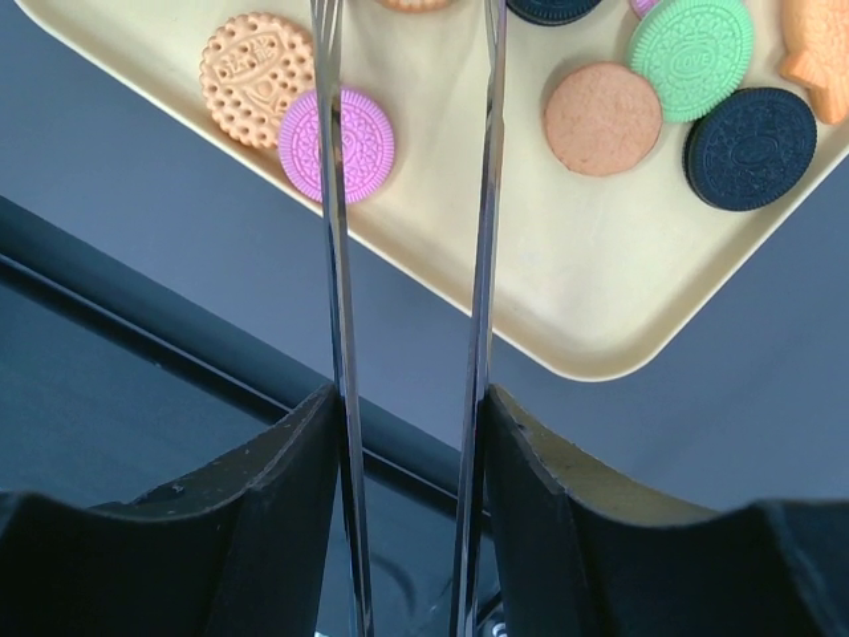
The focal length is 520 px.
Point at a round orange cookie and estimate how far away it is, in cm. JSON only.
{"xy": [258, 59], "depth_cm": 19.2}
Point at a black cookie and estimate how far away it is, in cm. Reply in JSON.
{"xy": [747, 151], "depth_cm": 19.6}
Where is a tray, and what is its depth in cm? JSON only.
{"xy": [608, 262], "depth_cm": 22.7}
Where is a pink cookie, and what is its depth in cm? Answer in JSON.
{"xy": [366, 129], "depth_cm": 19.9}
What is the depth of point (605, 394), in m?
0.26
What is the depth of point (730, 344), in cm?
24.3
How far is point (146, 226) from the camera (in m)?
0.23
